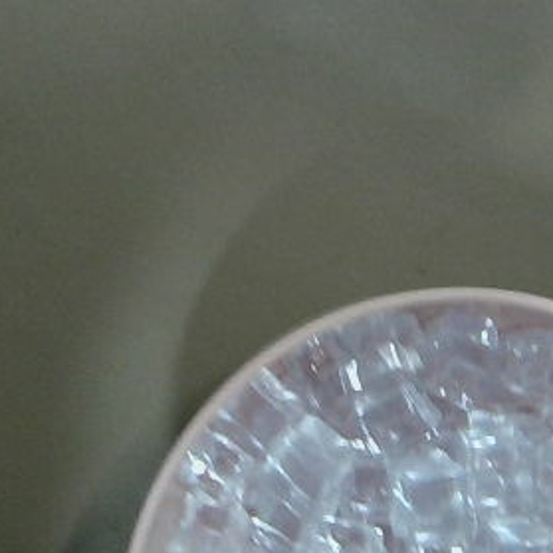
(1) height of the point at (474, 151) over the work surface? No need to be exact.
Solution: Roughly 0 millimetres
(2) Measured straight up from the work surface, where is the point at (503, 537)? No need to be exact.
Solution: Roughly 62 millimetres
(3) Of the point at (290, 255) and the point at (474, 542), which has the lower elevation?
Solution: The point at (290, 255)
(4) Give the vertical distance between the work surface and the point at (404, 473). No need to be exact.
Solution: Roughly 59 millimetres
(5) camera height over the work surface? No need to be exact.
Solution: Roughly 358 millimetres
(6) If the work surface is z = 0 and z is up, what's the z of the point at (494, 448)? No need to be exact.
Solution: Roughly 61 millimetres
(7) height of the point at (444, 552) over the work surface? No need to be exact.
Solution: Roughly 61 millimetres
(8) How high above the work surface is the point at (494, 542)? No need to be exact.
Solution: Roughly 62 millimetres
